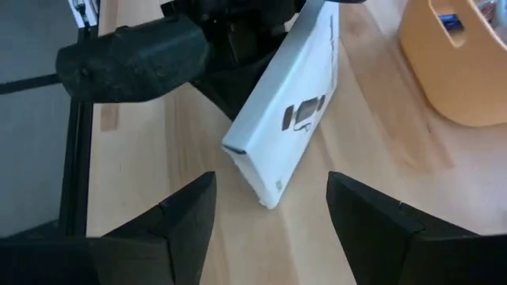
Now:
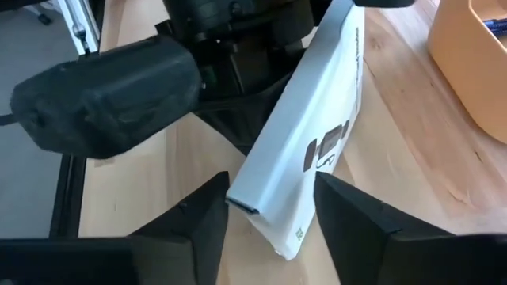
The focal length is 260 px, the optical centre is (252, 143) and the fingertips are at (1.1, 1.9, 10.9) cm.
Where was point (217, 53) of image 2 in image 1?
[218, 31]
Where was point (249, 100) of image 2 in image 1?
[240, 72]
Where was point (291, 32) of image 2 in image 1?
[276, 17]
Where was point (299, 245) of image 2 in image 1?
[279, 196]
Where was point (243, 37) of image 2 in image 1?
[238, 19]
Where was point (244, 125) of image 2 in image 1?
[234, 95]
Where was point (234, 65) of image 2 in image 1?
[230, 42]
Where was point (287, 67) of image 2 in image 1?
[272, 47]
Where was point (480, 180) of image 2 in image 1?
[428, 148]
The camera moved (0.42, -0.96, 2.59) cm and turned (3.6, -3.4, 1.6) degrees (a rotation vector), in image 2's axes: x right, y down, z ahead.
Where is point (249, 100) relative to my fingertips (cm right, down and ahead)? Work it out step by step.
In image 1: (240, 72)
Lens distortion: small
With the camera's turn undone = (240, 72) rotated by (-3.6, 3.4, -1.6) degrees = (254, 89)
Parallax in y = 89 − 100 = -11 px
Pixels from centre = 89 − 143 = -54 px
Depth = (focal length × move down − pixels from centre × move ahead) / parallax = (260 × (-0.96) − (-54) × 2.59) / (-11) = (-249.6 − (-139.86)) / (-11) = -109.74 / (-11) = 10.0 cm
Right of the camera = (x − centre x) × depth / focal length = (249 − 252) × 10.0 / 260 = -0.1 cm
Down from the camera = (y − centre y) × depth / focal length = (100 − 143) × 10.0 / 260 = -1.7 cm
Offset = (right, down, depth) − fingertips = (-0.1, -1.7, 10.0) − (1.1, 1.9, 10.9) = (-1.2, -3.6, -0.9) cm
If I closed now, would that point be between the fingertips? no
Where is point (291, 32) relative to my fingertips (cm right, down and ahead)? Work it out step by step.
In image 1: (276, 17)
Lens distortion: small
With the camera's turn undone = (276, 17) rotated by (-3.6, 3.4, -1.6) degrees = (288, 35)
Parallax in x = 288 − 291 = -3 px, too small to triangulate
Depth ≈ 10.4 cm
Right of the camera = (x − centre x) × depth / focal length = (291 − 252) × 10.4 / 260 = 1.6 cm
Down from the camera = (y − centre y) × depth / focal length = (32 − 143) × 10.4 / 260 = -4.4 cm
Offset = (right, down, depth) − fingertips = (1.6, -4.4, 10.4) − (1.1, 1.9, 10.9) = (0.5, -6.3, -0.5) cm
If I closed now, would that point be between the fingertips? no
